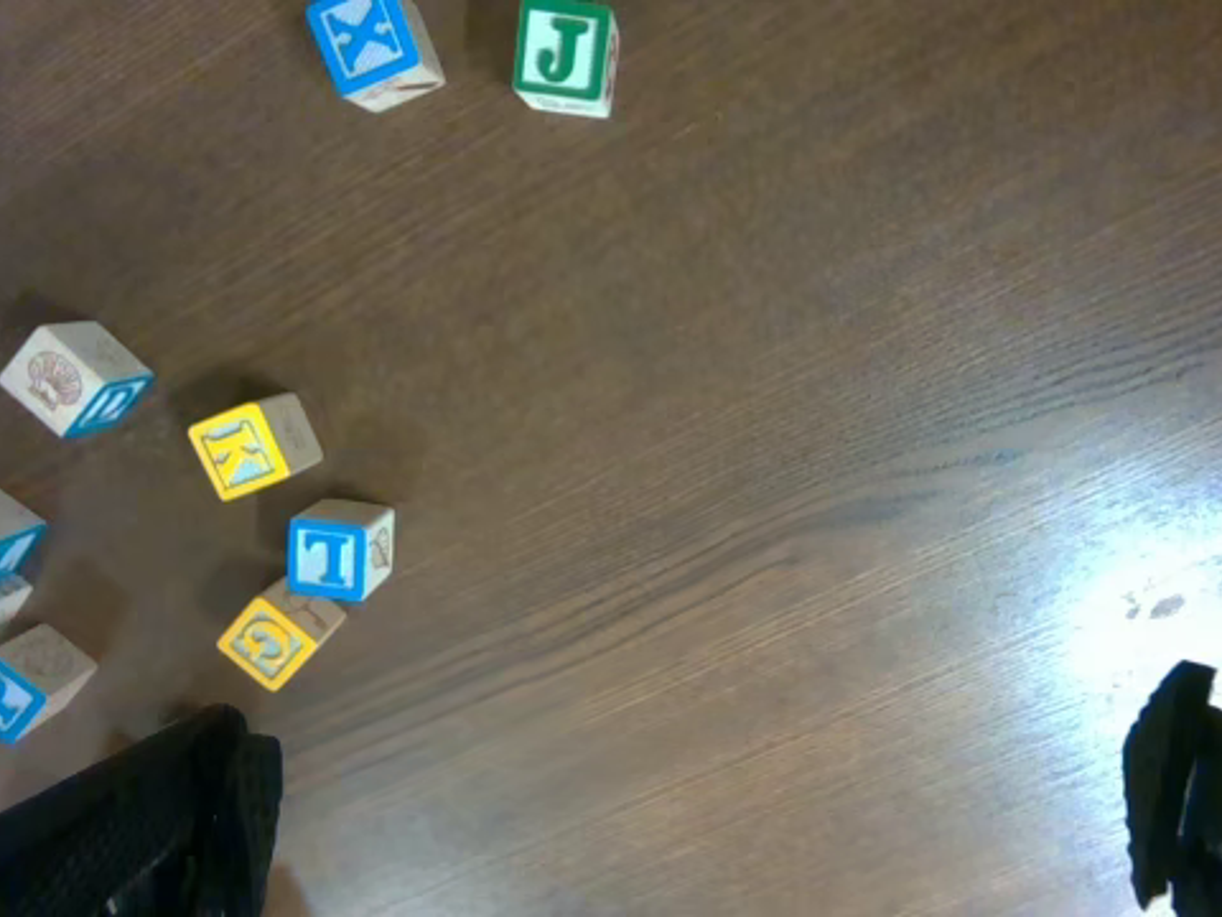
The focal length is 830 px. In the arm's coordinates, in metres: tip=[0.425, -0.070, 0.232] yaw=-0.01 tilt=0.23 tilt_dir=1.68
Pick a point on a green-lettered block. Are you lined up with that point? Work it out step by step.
Green-lettered block: pixel (568, 47)
Where the gripper would land: (680, 426)
Offset right in the picture ≈ -0.038 m
Offset up in the picture ≈ 0.133 m
Picture right, in the arm's axes = (cos(yaw), sin(yaw)) = (cos(-0.01), sin(-0.01)) = (1.000, -0.010)
Picture up, in the arm's axes = (-sin(yaw), cos(yaw)) = (0.010, 1.000)
Move = offset right × picture right + offset up × picture up = -0.038 × (1.000, -0.010) + 0.133 × (0.010, 1.000) = (-0.037, 0.133) m
Target = tip + move = (0.425, -0.070) + (-0.037, 0.133) = (0.388, 0.063) m
Length of the move = √((-0.037)² + 0.133²) = 0.138 m
Lined up (within 0.02 m)? 0.138 ≥ 0.02, so no
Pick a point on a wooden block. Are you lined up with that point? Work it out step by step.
Wooden block: pixel (255, 444)
Where the gripper would land: (680, 426)
Offset right in the picture ≈ -0.158 m
Offset up in the picture ≈ -0.004 m
Picture right, in the arm's axes = (cos(yaw), sin(yaw)) = (cos(-0.01), sin(-0.01)) = (1.000, -0.010)
Picture up, in the arm's axes = (-sin(yaw), cos(yaw)) = (0.010, 1.000)
Move = offset right × picture right + offset up × picture up = -0.158 × (1.000, -0.010) + (-0.004) × (0.010, 1.000) = (-0.158, -0.002) m
Target = tip + move = (0.425, -0.070) + (-0.158, -0.002) = (0.267, -0.072) m
Length of the move = √((-0.158)² + (-0.002)²) = 0.158 m
Lined up (within 0.02 m)? 0.158 ≥ 0.02, so no
